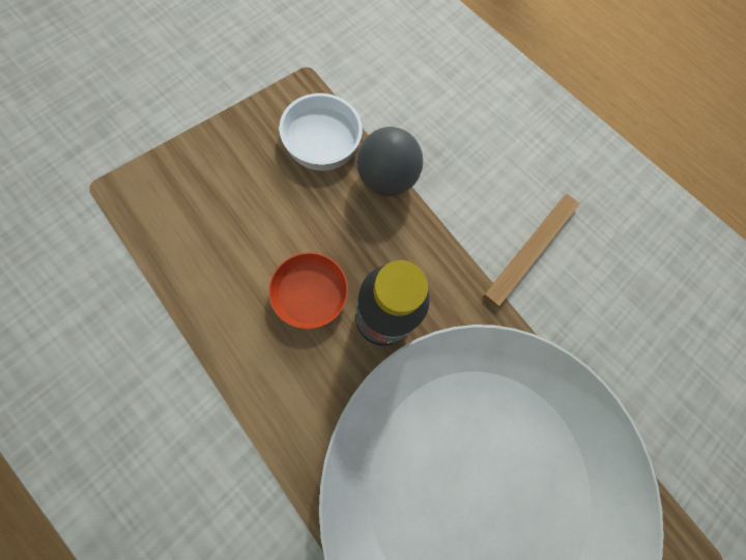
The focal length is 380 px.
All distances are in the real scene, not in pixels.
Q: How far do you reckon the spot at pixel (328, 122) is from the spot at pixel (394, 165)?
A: ~4.0 inches.
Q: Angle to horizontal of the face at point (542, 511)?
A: ~0°.
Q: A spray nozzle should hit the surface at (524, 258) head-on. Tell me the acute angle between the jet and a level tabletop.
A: ~89°.
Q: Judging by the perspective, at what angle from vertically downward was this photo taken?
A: ~16°.
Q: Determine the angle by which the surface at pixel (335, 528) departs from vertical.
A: ~46°.
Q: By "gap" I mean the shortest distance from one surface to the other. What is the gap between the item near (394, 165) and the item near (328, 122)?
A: ~0.4 inches.
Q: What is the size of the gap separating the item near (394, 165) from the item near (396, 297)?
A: ~3.1 inches.
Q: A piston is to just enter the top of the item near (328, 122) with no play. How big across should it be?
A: ~2.7 inches.
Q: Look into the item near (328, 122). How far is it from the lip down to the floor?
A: ~0.5 inches.
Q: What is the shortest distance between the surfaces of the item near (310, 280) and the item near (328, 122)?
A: ~3.2 inches.
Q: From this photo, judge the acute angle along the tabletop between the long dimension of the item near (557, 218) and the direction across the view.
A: ~49°.
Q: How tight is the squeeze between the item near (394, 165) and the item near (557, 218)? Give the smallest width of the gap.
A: ~4.2 inches.
